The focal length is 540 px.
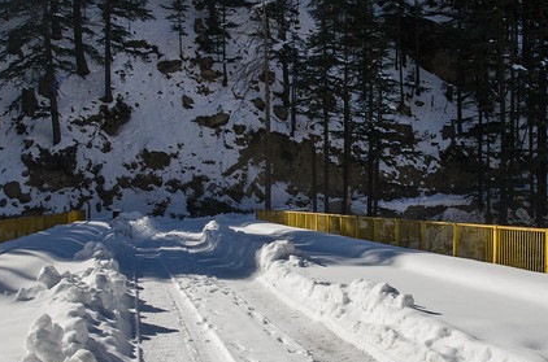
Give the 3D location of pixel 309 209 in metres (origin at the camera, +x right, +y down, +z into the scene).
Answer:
(3.03, 2.44, 44.71)

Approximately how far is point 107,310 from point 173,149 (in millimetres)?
37640

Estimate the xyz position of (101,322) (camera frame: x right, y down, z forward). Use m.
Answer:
(-2.66, 2.20, 8.30)

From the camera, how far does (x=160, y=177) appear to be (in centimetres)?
4502

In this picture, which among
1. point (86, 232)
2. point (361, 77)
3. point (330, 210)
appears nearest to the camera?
point (86, 232)

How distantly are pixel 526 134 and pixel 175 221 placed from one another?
2520cm

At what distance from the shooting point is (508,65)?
29513 millimetres

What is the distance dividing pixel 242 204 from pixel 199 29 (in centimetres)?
2015

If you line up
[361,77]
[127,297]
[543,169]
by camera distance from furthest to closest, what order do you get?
[361,77] > [543,169] > [127,297]

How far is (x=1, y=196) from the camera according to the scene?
40.8 meters

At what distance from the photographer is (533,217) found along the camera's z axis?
3206cm

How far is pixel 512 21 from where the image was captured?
30691mm

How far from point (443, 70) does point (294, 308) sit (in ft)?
165

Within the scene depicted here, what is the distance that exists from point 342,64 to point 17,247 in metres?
24.5

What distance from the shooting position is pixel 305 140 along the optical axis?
48.9 meters

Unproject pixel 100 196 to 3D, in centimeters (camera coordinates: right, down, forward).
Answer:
(-1364, 133, 4324)

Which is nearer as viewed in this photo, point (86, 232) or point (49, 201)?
point (86, 232)

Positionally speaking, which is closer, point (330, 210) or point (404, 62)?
point (330, 210)

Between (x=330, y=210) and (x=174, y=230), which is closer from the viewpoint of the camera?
(x=174, y=230)

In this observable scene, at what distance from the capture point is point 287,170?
4762cm

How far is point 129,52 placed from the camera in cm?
5136

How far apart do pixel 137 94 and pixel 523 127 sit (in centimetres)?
3262

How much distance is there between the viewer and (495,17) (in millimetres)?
30425
